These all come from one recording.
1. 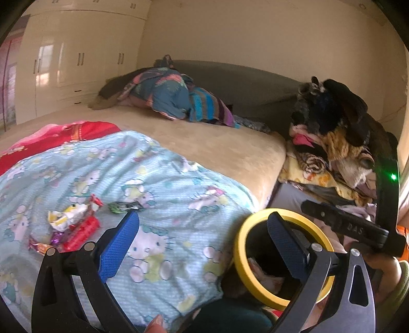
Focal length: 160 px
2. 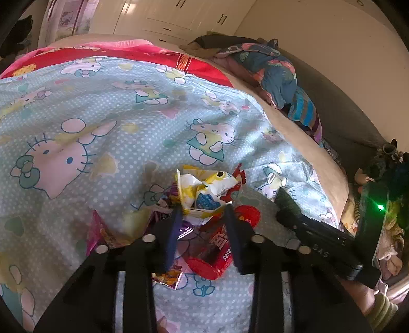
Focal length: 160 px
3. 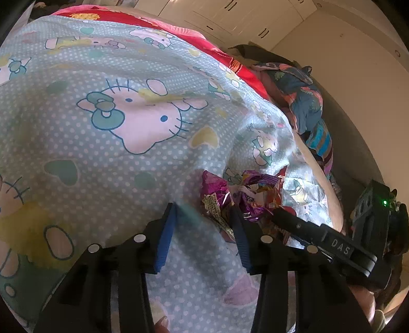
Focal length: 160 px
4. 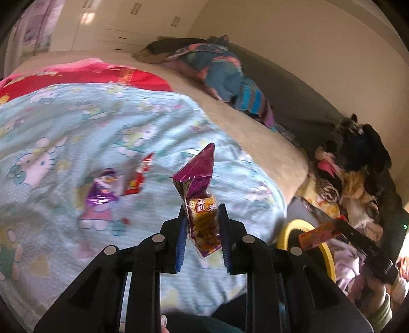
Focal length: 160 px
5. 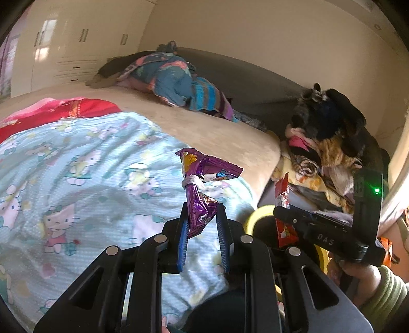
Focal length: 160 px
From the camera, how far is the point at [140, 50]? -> 89.7 inches
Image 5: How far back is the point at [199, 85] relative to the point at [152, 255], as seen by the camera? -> 43.5 inches
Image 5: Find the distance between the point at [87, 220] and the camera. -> 8.4 inches
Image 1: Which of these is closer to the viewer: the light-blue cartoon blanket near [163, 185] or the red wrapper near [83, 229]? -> the red wrapper
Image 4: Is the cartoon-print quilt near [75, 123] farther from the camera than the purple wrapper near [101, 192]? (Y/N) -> Y
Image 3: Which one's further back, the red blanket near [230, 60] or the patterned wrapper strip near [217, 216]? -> the red blanket
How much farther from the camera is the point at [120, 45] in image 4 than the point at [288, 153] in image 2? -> 54.2 inches
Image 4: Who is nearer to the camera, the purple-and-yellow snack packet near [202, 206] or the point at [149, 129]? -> the purple-and-yellow snack packet near [202, 206]
